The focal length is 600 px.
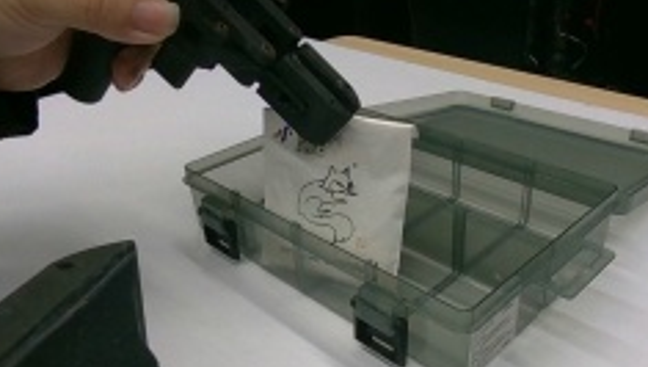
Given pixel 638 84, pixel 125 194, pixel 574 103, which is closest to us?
pixel 125 194

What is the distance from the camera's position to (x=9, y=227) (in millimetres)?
381

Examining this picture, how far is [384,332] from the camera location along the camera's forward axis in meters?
0.241

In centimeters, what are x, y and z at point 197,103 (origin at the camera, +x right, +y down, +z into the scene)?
(-11.4, -7.1, 55.8)

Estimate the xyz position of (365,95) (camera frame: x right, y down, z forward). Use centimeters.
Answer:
(3.9, -7.9, 55.0)

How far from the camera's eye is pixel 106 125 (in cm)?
52.3

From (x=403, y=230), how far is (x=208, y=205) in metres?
0.105

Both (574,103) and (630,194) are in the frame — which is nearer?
(630,194)

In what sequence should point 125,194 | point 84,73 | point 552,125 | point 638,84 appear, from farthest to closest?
1. point 638,84
2. point 552,125
3. point 125,194
4. point 84,73

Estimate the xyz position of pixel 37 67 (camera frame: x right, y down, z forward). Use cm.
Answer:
(-12.9, -5.2, 28.4)

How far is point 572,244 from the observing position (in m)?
0.256

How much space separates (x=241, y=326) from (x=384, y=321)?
76mm

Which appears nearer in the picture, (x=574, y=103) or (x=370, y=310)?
(x=370, y=310)

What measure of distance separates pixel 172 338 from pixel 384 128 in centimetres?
13.7

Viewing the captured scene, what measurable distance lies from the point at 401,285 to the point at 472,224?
0.066 metres

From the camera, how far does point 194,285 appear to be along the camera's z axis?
311 millimetres

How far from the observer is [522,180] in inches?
12.92

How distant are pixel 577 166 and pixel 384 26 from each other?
66.66 inches

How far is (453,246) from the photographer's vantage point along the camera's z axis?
0.295 metres

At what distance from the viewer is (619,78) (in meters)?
1.683

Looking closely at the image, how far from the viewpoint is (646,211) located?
0.340 meters

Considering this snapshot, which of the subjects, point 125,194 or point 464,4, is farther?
point 464,4
